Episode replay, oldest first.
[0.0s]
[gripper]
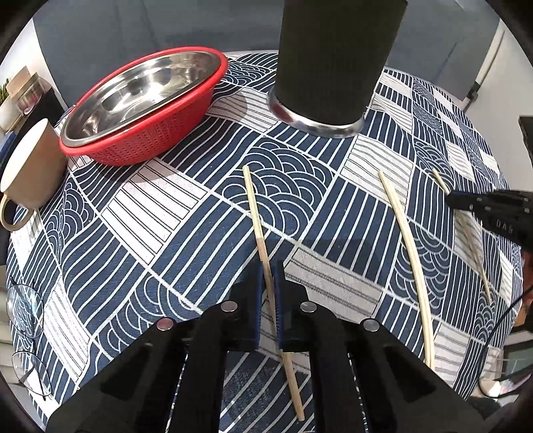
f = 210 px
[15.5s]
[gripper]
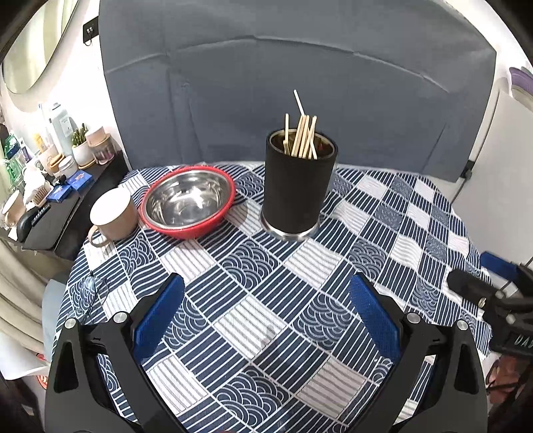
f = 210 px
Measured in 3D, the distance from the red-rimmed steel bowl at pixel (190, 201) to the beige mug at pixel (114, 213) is 6in.
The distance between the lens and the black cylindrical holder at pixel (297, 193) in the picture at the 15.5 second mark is 12in.
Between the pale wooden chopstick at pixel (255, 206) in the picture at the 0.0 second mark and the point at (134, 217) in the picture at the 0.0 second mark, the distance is 4in.
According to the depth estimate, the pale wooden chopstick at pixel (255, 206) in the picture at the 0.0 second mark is 6in from the camera.
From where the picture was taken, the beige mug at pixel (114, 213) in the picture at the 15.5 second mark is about 12in away.
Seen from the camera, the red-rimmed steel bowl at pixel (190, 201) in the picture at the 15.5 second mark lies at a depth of 16in.
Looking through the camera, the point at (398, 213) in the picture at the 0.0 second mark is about 6in away.
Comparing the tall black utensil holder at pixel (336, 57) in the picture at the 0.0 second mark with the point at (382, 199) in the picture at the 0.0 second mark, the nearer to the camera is the tall black utensil holder at pixel (336, 57) in the picture at the 0.0 second mark.
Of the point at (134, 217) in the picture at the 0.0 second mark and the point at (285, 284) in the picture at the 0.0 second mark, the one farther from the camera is the point at (134, 217) in the picture at the 0.0 second mark.
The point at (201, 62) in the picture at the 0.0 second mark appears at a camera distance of 6in.
